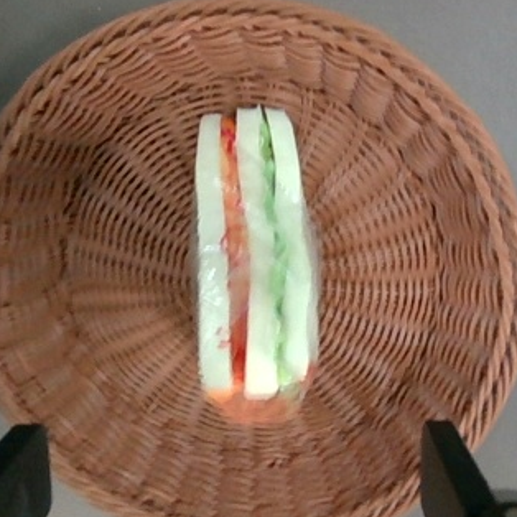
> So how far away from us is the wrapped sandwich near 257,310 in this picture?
Approx. 26.7 cm
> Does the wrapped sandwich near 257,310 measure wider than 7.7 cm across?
No
